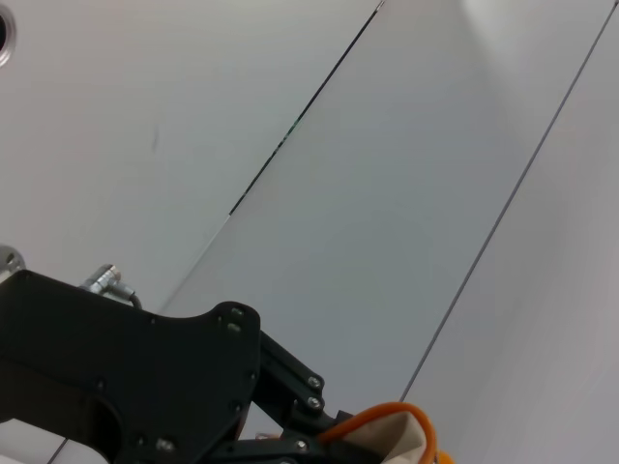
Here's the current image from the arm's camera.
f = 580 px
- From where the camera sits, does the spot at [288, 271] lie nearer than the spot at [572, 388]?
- no
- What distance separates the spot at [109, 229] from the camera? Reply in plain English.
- The depth is 29.6 in.
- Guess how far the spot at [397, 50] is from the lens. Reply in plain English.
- The spot at [397, 50] sits about 34.1 in away.
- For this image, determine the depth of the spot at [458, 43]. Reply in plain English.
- 32.8 in or so.
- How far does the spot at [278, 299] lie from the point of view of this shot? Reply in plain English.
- The spot at [278, 299] sits about 28.7 in away.
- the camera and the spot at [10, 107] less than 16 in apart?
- no
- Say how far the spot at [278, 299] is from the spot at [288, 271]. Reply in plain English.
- Straight line: 1.6 in.
